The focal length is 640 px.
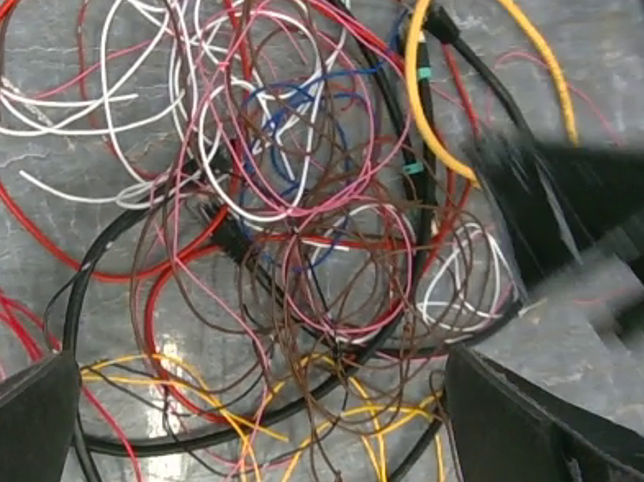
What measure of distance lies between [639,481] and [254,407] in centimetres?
27.1

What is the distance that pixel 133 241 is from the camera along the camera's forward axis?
1.015ft

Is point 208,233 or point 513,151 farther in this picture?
point 208,233

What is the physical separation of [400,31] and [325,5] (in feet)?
0.162

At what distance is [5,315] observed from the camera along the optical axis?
279mm

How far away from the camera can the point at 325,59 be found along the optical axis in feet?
1.186

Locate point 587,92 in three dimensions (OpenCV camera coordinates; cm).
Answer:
(18.2, -10.1, 46.5)

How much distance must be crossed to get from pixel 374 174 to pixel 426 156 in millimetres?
33

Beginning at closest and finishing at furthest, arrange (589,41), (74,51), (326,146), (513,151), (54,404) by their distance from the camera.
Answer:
1. (54,404)
2. (513,151)
3. (74,51)
4. (326,146)
5. (589,41)

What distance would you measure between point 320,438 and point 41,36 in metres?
0.240

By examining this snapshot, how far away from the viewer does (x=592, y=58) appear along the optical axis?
1.539 ft

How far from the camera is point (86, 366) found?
283 mm

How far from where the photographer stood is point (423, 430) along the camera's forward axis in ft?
1.248

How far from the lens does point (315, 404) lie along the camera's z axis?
33.9cm

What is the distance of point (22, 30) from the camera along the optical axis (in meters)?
0.292

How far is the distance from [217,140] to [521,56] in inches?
9.49

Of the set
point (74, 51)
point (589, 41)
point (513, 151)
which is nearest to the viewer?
point (513, 151)

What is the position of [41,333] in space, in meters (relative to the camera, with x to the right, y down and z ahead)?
(-0.130, 0.043, 0.285)

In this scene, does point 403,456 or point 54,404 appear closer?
point 54,404

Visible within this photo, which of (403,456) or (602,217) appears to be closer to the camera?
(602,217)

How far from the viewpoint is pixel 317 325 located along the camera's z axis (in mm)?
336

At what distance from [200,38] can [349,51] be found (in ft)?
0.301

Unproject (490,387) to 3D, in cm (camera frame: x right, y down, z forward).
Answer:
(3.2, 2.8, 12.2)
